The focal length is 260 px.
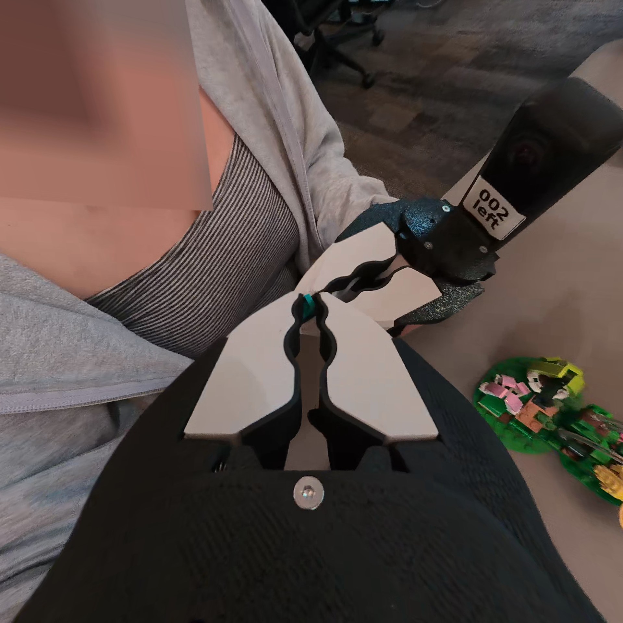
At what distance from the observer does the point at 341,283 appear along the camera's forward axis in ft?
0.532

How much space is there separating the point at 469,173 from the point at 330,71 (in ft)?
6.763

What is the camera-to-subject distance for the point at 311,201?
0.336 meters

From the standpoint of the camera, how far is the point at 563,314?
8.95 inches

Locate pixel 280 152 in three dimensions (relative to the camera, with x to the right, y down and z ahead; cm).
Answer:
(-3.4, -17.7, 29.0)

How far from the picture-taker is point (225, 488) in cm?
5.0

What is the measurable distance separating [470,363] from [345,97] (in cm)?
193.1

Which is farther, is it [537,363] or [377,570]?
[537,363]

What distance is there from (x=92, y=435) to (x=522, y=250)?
1.363 feet

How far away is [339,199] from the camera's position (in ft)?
1.038

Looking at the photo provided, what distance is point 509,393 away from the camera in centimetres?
18.7

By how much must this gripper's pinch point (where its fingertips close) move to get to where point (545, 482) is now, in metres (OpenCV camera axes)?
(0.176, 0.136, 0.052)

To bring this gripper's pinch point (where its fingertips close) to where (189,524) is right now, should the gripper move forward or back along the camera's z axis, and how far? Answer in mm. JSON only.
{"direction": "back", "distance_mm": 99}

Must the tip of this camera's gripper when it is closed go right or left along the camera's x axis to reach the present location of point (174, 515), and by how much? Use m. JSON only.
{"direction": "left", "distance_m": 0.024}

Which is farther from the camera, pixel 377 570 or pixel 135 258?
pixel 135 258

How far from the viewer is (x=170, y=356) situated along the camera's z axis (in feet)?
0.790

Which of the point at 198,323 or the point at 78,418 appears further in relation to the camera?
the point at 198,323

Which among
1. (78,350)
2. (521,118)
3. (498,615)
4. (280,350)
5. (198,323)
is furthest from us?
(198,323)

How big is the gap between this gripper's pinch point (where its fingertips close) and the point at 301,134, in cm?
28.3

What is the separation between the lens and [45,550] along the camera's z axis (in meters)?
0.158

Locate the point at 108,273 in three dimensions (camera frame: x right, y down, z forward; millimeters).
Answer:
(-169, -32, 218)

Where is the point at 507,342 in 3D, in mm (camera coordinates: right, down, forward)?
(177, 28, 237)

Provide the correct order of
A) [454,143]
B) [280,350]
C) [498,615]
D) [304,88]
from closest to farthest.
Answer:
[498,615] < [280,350] < [304,88] < [454,143]

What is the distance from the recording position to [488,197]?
0.166m

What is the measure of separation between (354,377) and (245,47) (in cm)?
30.6

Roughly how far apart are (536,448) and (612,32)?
1813 millimetres

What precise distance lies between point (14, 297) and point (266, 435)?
8.05 inches
